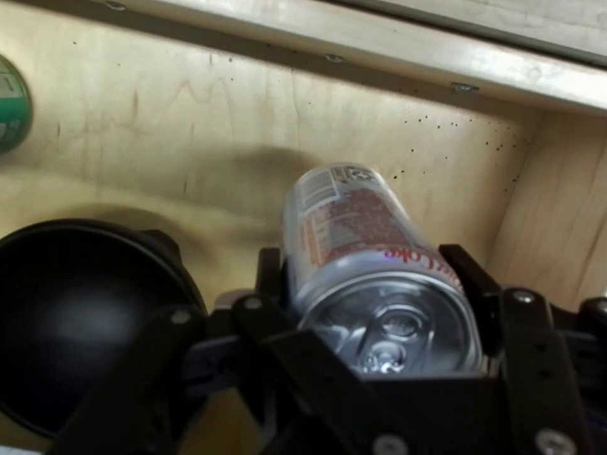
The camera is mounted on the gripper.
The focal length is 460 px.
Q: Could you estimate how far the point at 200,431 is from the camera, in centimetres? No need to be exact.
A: 26 cm
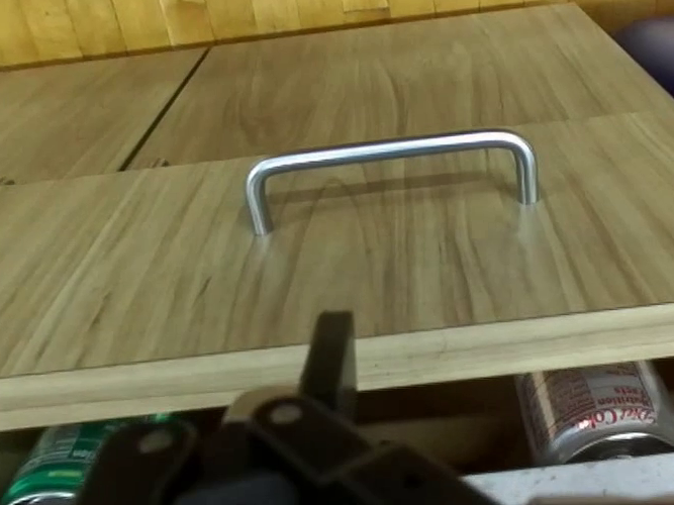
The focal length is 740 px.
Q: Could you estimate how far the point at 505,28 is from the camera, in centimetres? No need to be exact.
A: 80 cm
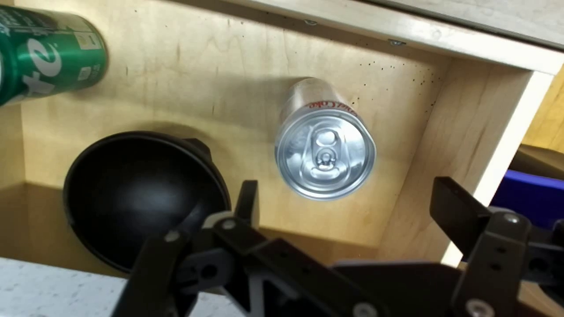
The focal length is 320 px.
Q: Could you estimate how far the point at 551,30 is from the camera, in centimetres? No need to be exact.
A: 15 cm
